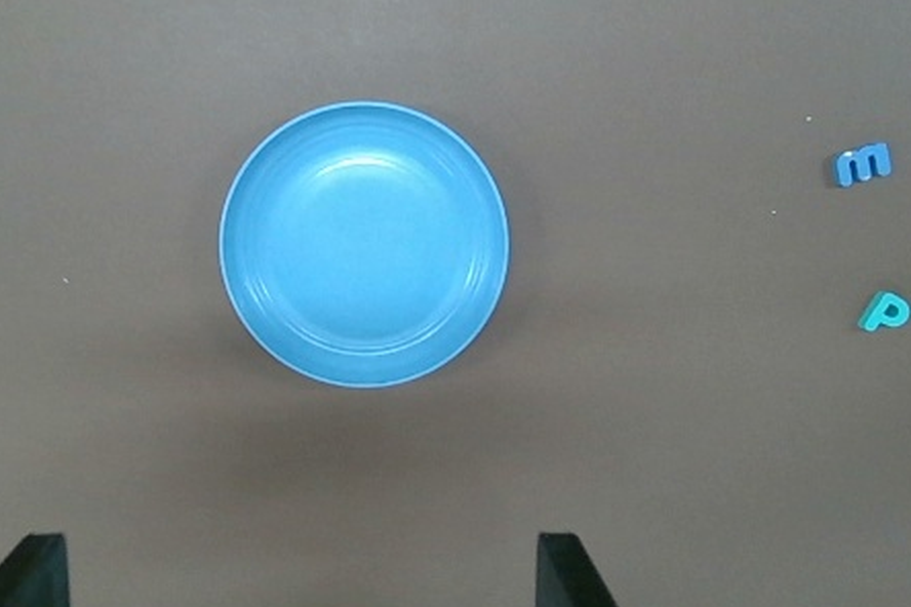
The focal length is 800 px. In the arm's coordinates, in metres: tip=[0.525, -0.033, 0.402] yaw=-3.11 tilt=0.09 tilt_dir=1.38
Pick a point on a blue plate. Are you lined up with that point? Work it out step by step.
Blue plate: pixel (364, 226)
Going straight down, the gripper lands at: (351, 241)
Gap right in the picture ~ 0.009 m
Gap up in the picture ~ 0.011 m
Picture right, in the arm's axes = (cos(yaw), sin(yaw)) = (cos(-3.11), sin(-3.11)) = (-1.000, -0.032)
Picture up, in the arm's axes = (-sin(yaw), cos(yaw)) = (0.032, -1.000)
Move = gap right * picture right + gap up * picture up = 0.009 * (-1.000, -0.032) + 0.011 * (0.032, -1.000) = (-0.009, -0.011) m
Goal = tip + move = (0.525, -0.033) + (-0.009, -0.011) = (0.516, -0.044) m
Length of the move = sqrt((-0.009)**2 + (-0.011)**2) = 0.014 m
Lined up (within 0.02 m)? 0.014 < 0.02, so yes
